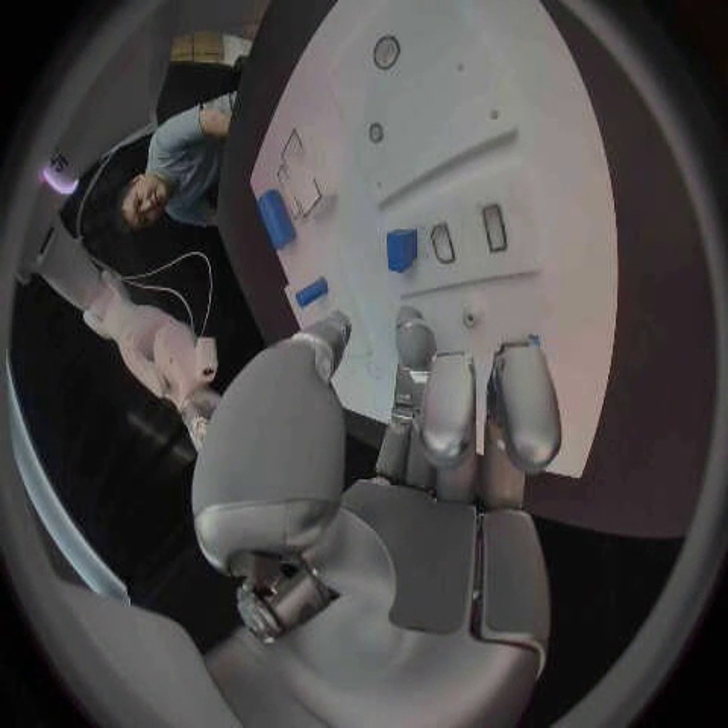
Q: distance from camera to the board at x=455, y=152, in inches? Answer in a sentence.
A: I'd estimate 3.7 inches.
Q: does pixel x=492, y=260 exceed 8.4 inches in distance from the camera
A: no
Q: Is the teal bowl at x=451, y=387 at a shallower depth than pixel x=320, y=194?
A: No teal bowl in view, so I can't say.
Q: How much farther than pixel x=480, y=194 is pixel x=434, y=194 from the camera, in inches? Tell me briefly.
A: Just about 0.8 inches.
